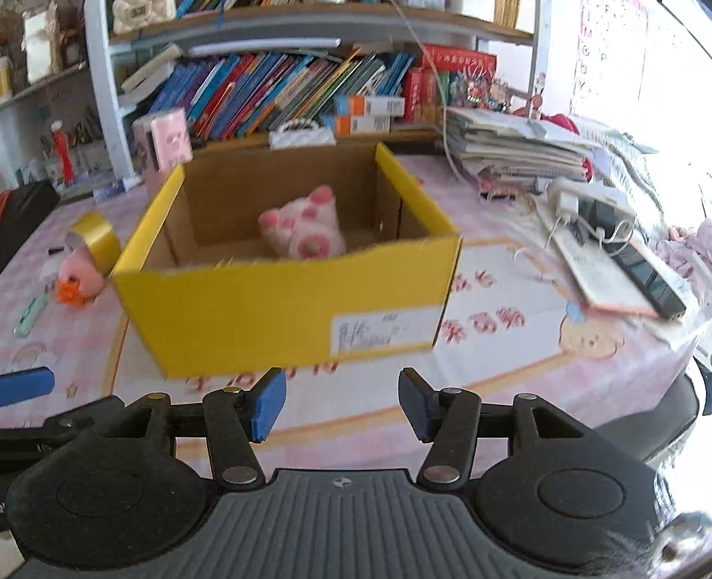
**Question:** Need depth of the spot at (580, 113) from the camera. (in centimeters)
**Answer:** Somewhere near 101.8cm.

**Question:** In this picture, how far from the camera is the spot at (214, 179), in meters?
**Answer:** Maybe 0.364m.

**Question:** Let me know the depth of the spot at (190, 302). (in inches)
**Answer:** Estimated at 8.3in.

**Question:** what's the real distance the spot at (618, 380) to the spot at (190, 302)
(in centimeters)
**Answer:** That's roughly 40.4cm.

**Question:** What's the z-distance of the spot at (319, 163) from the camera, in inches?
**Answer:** 15.1in or so.

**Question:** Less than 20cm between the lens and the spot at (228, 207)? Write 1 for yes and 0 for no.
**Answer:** 0

